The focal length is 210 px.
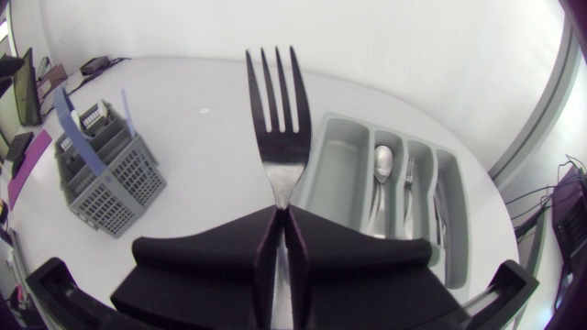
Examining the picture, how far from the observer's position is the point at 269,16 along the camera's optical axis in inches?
19.73

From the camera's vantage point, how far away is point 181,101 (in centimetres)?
47.7

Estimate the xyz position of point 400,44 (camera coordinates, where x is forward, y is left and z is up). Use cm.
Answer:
(44.0, -30.9, 29.6)

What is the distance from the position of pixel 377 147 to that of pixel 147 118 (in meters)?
0.522

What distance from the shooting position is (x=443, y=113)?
0.521 metres

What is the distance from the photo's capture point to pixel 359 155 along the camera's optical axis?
0.353 metres

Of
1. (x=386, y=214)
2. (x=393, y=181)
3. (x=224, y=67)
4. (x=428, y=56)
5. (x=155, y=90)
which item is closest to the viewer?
(x=386, y=214)

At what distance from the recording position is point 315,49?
0.539 meters

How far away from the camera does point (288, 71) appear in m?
0.583

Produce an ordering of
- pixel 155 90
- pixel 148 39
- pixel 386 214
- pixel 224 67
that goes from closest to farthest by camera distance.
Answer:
pixel 386 214 → pixel 155 90 → pixel 224 67 → pixel 148 39

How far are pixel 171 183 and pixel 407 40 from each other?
63.9cm

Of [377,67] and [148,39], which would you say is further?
[148,39]

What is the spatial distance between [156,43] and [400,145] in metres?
0.930

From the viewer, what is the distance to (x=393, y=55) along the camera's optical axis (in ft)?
1.540

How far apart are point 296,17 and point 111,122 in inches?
20.06

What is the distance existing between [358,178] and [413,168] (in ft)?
0.414

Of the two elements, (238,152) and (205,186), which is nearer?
(205,186)

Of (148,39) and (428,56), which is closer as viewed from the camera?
(428,56)

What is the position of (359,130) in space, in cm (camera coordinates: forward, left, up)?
(35.2, -13.2, 4.2)

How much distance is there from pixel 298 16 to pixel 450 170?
52.8 cm

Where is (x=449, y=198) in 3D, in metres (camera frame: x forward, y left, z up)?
(0.292, -0.305, -0.081)

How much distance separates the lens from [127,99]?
497mm

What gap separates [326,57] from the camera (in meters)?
0.547
